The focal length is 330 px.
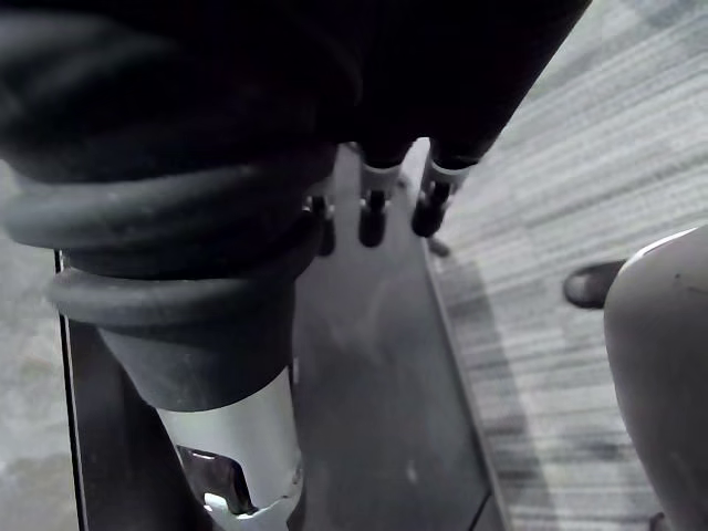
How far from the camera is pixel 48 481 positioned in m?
0.111

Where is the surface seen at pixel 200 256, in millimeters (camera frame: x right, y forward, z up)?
(-23, 53, 3)

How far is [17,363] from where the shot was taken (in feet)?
0.378

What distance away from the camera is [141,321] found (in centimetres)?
5.5

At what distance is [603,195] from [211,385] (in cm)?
64.6

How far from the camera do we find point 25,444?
110 mm

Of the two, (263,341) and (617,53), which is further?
(617,53)

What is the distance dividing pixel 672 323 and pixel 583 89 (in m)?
0.586

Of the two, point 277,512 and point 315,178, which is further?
point 277,512

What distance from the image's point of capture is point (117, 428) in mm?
129

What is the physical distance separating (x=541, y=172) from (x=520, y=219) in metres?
0.085

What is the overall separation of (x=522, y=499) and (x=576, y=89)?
27.48 inches

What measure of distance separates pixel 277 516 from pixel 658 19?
776 mm

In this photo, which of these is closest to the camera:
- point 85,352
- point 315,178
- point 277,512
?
point 315,178

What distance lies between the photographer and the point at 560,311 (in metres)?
0.554

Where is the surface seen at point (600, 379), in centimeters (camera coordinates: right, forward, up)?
(39.2, 51.8, -15.7)

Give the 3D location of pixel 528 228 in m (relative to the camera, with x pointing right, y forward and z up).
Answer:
(0.318, 0.589, 0.086)

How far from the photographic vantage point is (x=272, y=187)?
0.176 ft

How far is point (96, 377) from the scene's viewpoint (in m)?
0.130

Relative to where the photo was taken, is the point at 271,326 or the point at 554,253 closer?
the point at 271,326

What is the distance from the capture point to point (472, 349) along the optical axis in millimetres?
638

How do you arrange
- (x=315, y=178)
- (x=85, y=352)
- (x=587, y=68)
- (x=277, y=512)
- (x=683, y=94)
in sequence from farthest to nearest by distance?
(x=587, y=68), (x=683, y=94), (x=85, y=352), (x=277, y=512), (x=315, y=178)

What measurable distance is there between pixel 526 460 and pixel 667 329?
55.7 centimetres
